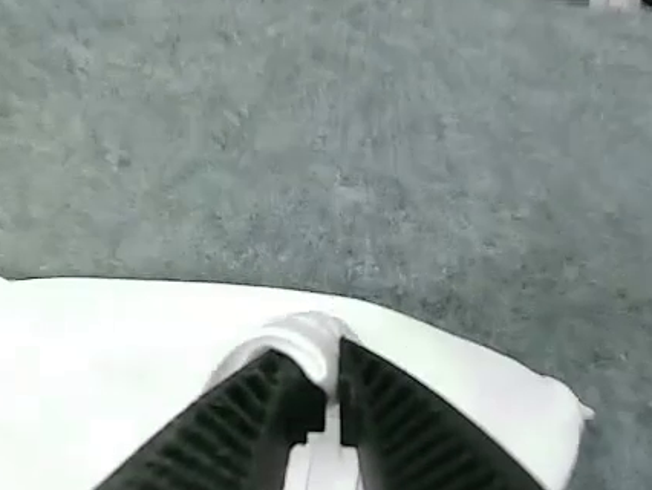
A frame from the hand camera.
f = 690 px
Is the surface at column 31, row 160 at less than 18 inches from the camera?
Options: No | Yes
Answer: Yes
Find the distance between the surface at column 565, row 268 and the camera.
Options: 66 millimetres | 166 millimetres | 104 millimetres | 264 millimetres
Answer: 264 millimetres
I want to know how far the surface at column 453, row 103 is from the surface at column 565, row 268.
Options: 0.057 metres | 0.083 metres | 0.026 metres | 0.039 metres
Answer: 0.083 metres
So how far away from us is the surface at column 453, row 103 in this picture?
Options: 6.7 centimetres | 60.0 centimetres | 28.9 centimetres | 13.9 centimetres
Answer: 28.9 centimetres
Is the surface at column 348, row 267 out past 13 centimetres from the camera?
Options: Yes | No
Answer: Yes
